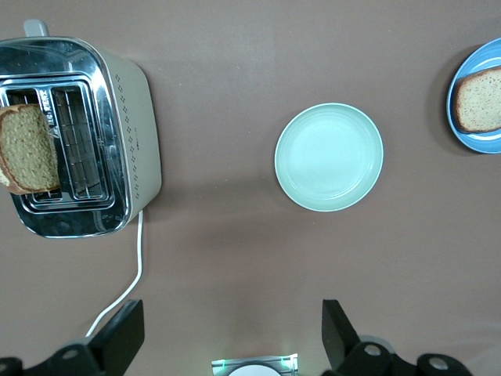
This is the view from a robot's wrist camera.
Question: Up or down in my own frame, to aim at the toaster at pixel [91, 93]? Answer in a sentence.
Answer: In my own camera frame, to point at the toaster I have to go up.

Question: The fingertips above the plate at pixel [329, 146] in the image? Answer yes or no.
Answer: No.

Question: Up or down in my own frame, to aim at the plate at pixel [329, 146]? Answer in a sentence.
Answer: In my own camera frame, to point at the plate at pixel [329, 146] I have to go up.

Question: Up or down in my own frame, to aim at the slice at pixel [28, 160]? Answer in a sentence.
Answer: In my own camera frame, to point at the slice at pixel [28, 160] I have to go up.

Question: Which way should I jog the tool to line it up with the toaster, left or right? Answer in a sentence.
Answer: With respect to the fingers, the toaster is located on the left.

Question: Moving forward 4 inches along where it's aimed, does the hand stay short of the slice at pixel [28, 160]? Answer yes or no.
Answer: yes

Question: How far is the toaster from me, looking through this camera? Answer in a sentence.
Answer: The estimated depth of the toaster from the camera is 14.1 inches.

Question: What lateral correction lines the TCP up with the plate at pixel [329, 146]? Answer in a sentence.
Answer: Centering the tool tip on the plate at pixel [329, 146] calls for a sideways translation of 6.0 inches to the right.

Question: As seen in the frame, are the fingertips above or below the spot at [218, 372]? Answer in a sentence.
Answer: In the frame, the fingertips are above the spot at [218, 372].

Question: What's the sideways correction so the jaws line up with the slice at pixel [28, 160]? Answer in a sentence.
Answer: The arm's lateral step to align the jaws with the slice at pixel [28, 160] is 10.2 inches to the left.

